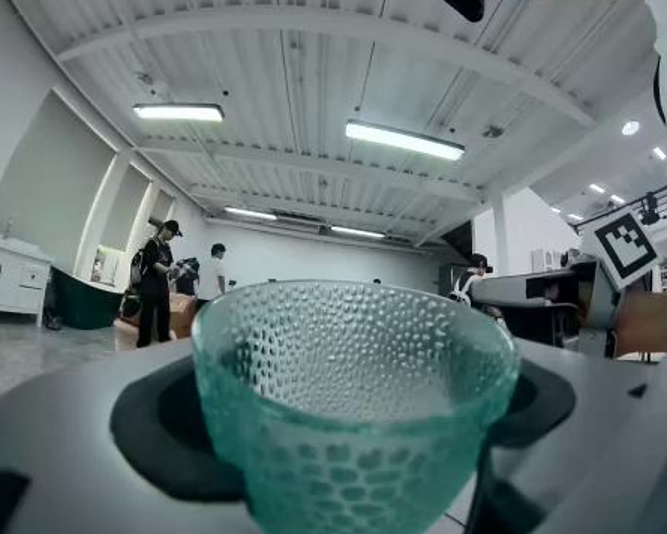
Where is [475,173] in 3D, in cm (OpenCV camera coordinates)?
(198.0, -125.5, 258.7)

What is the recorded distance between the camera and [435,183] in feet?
9.620

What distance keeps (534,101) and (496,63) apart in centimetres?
73.2

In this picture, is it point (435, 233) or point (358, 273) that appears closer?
point (435, 233)

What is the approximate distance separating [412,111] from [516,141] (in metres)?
1.300

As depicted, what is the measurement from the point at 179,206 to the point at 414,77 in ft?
17.076

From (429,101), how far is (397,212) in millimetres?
2848

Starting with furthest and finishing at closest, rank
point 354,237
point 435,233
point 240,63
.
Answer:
1. point 354,237
2. point 435,233
3. point 240,63

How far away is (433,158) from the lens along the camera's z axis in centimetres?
247.8

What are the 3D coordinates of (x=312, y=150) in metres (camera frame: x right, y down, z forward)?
(-0.307, -1.548, 2.774)

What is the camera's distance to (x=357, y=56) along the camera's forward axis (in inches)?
51.54

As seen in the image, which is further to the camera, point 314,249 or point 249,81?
point 314,249

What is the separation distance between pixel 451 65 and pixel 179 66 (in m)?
2.578

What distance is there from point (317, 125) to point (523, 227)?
3923 mm

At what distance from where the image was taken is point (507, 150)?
1.985 m

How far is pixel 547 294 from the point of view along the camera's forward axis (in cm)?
16.1

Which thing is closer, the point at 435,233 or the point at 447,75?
the point at 447,75

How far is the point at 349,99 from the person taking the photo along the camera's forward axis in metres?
1.799

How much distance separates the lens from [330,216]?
475.4 cm

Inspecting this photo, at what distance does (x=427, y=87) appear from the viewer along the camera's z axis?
58.02 inches

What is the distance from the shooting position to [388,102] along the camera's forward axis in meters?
1.747

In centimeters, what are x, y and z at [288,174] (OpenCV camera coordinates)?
(-77.7, -152.0, 354.8)

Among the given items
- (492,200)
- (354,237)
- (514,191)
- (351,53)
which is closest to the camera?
(351,53)
